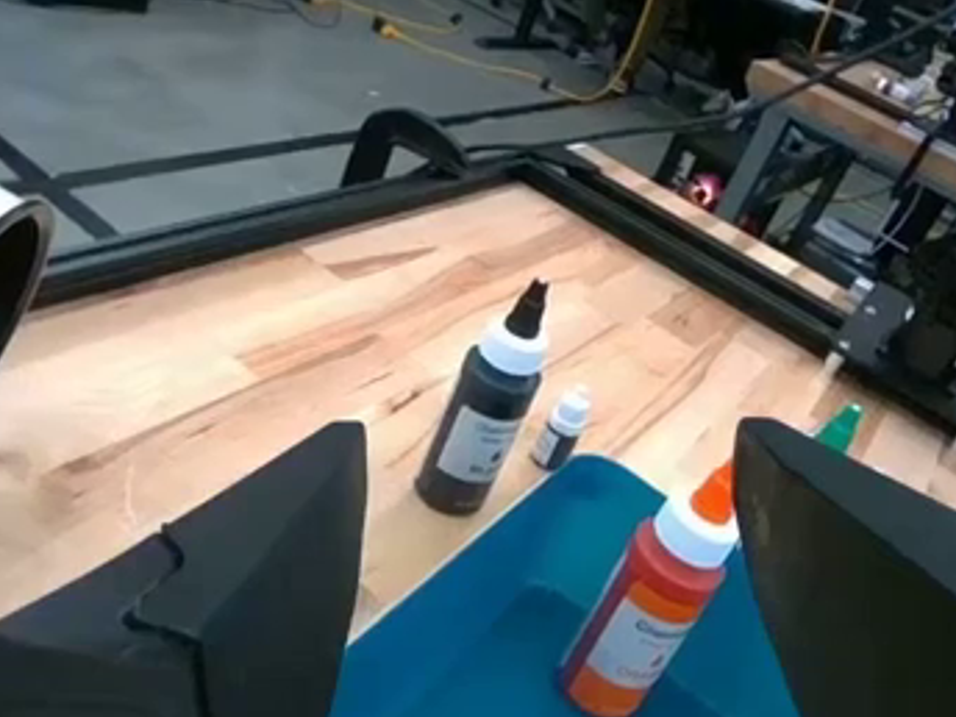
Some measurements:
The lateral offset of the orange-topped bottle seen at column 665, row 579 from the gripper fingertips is 55 mm to the right.
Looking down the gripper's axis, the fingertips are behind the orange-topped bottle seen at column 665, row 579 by 163 mm.
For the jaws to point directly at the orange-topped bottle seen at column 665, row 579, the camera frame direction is down.
